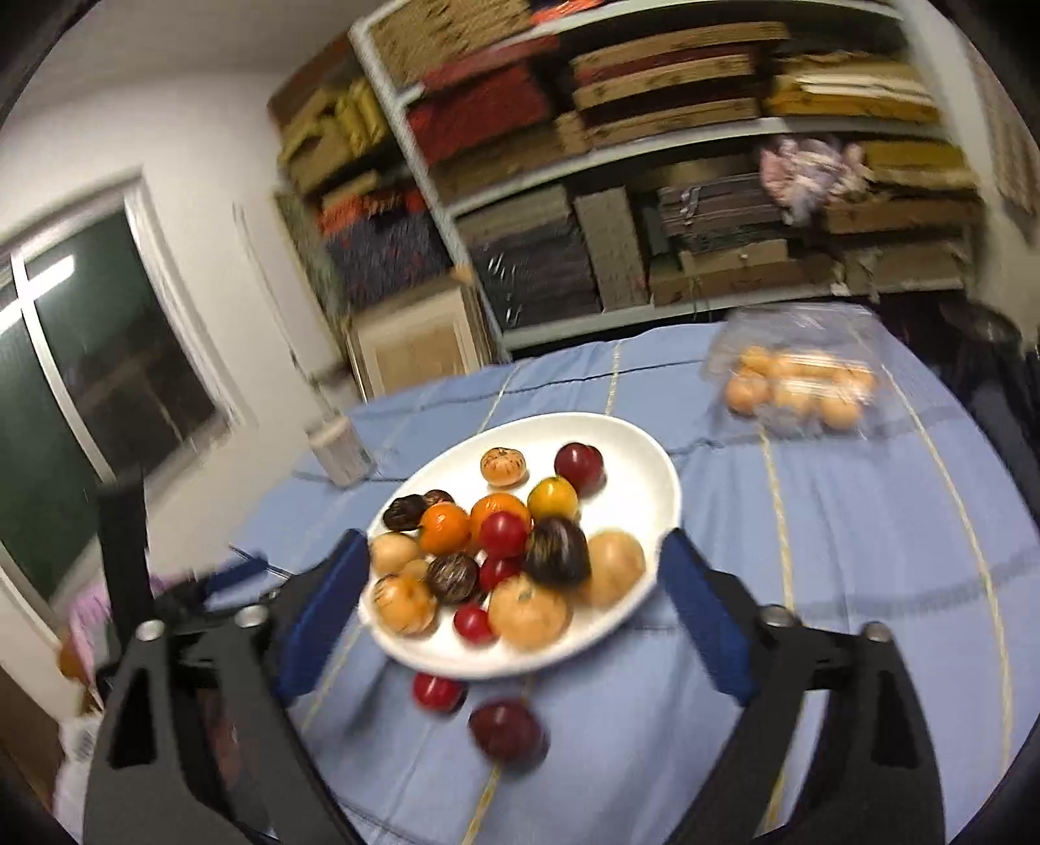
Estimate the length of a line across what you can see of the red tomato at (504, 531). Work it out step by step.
Physical span ≈ 2.9 cm
Edge pixels: (501, 557), (507, 511)
Apparent span = √((507 - 501)² + (557 - 511)²) = 46 px
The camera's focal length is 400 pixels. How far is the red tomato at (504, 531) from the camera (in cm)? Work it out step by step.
Depth = focal length × physical span / apparent span = 400 × 2.9 / 46 = 25.2 cm
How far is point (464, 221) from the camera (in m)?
1.25
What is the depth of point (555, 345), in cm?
140.6
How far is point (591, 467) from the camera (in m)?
0.30
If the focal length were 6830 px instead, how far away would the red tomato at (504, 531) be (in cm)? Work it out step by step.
Depth = focal length × physical span / apparent span = 6830 × 2.9 / 46 = 430.6 cm
